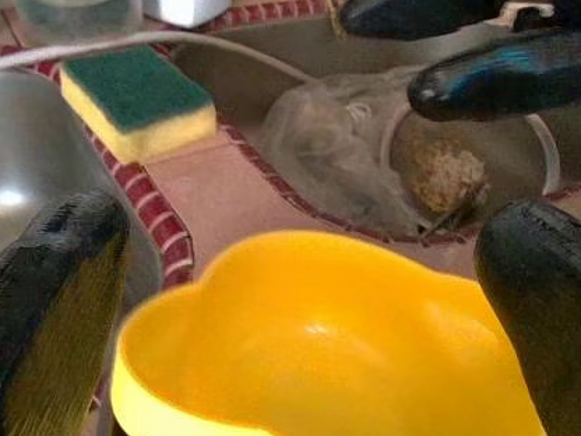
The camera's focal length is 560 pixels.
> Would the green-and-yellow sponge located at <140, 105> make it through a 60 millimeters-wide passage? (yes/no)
No.
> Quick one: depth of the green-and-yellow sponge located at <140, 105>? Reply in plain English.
Maybe 357 millimeters.
